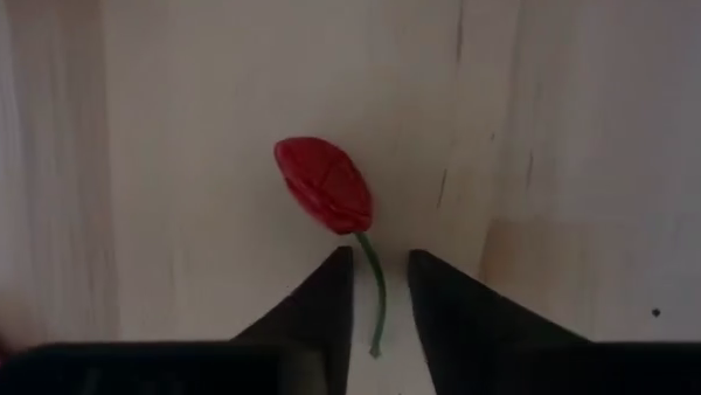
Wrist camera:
Operator: How far does the camera sit from the spot at (247, 158)?
Robot: 10.4 cm
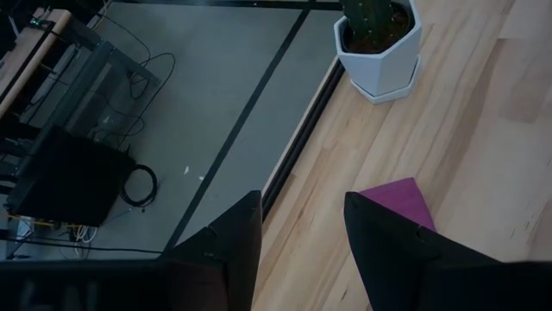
Operator: How far does the camera sit from the spot at (439, 295)?
Robot: 5.4 cm
